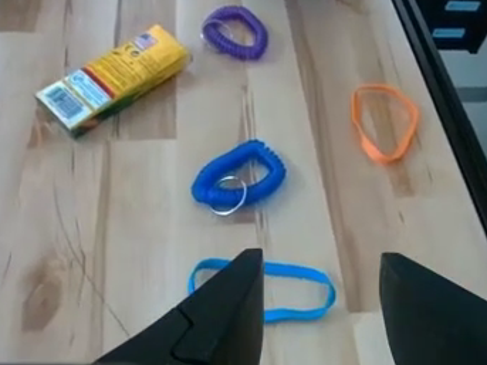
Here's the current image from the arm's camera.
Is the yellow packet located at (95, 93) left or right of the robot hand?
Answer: left
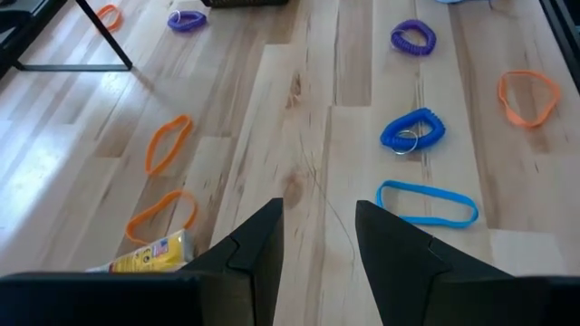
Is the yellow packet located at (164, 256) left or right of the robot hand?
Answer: left
